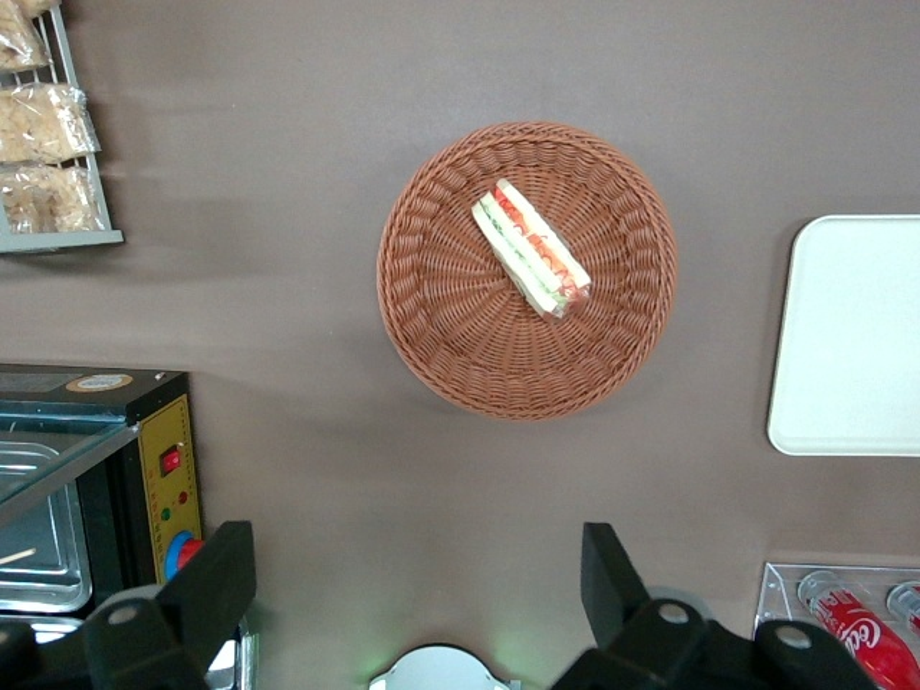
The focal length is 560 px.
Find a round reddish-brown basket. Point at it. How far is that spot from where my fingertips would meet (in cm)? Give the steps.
Where the fingertips would meet: pixel (422, 531), depth ≈ 16.3 cm
Round reddish-brown basket: pixel (433, 316), depth ≈ 60.2 cm
Forward = object depth - fingertip depth = 60.2 - 16.3 = 43.9 cm
Right of the fingertips ≈ -2.1 cm
Down from the fingertips ≈ -9.1 cm
Straight-line distance = √(forward² + right² + down²) = √(43.9² + (-2.1)² + (-9.1)²) = 44.9 cm
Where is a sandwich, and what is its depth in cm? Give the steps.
Location: (531, 247)
Edge pixels: (505, 267), (553, 231)
Apparent size = √((553 - 505)² + (267 - 231)²) = 60 px
Actual size ≈ 5.3 cm
Depth = focal length × actual size / apparent size = 560 × 5.3 / 60 = 49.5 cm
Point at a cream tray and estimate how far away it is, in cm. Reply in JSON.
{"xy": [850, 337], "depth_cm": 59.6}
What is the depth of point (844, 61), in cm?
53.3
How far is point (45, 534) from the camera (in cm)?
57.1
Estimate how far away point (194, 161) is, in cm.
58.4
